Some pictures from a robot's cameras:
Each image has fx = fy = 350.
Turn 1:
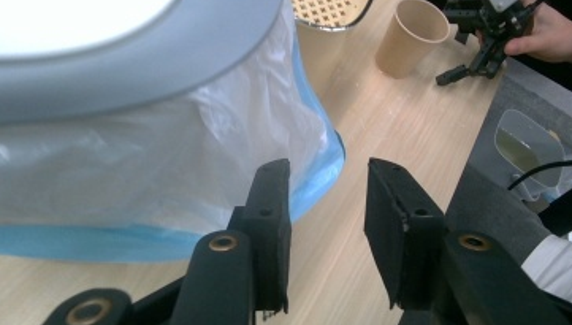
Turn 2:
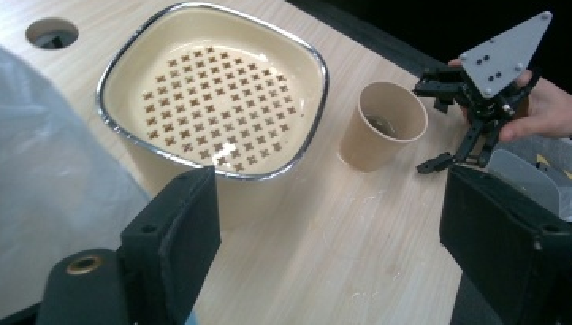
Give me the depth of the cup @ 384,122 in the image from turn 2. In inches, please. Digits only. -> 15.0
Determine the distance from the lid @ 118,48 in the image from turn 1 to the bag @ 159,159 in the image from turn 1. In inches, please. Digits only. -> 1.5
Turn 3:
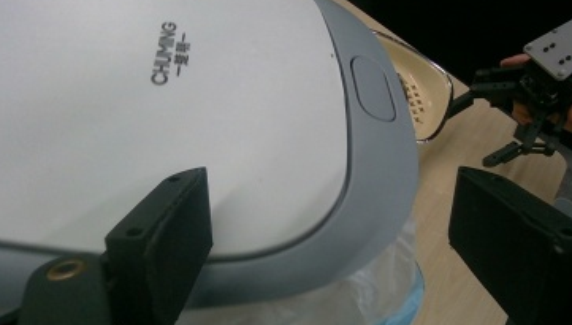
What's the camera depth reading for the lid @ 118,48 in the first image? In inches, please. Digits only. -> 3.9
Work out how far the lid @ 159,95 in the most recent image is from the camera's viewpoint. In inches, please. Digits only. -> 4.7
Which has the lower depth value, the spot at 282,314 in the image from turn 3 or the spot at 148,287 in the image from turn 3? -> spot at 148,287 in the image from turn 3
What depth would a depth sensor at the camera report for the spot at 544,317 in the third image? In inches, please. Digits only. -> 2.6
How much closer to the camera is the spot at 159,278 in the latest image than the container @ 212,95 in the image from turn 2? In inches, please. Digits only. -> 7.8
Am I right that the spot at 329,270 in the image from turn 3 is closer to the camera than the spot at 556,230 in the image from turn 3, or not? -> Nope
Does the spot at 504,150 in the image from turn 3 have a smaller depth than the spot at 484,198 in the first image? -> Yep
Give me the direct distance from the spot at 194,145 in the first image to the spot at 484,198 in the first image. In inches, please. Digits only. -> 19.0
